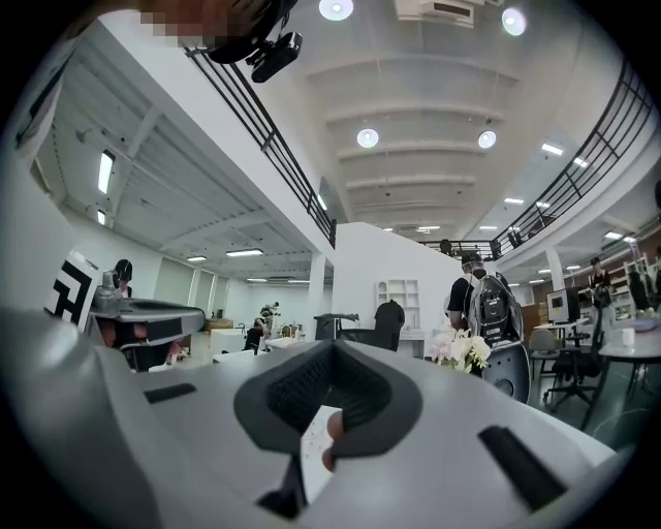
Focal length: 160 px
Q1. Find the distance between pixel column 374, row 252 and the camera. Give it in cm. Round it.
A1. 419 cm.

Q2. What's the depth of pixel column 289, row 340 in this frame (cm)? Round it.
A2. 279 cm.

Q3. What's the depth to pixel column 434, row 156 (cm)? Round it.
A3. 461 cm.

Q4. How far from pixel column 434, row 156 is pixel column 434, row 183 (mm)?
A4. 1329 mm.

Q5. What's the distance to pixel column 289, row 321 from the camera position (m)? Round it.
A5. 6.47 m.

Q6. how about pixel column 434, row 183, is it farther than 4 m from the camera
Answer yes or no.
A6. Yes.

